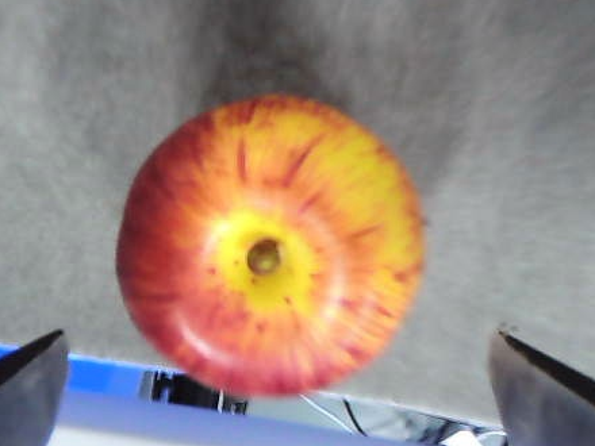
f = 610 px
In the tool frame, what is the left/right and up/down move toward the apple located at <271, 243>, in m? 0.003 to the left, then 0.022 up
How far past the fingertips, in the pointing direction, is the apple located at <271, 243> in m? 0.005
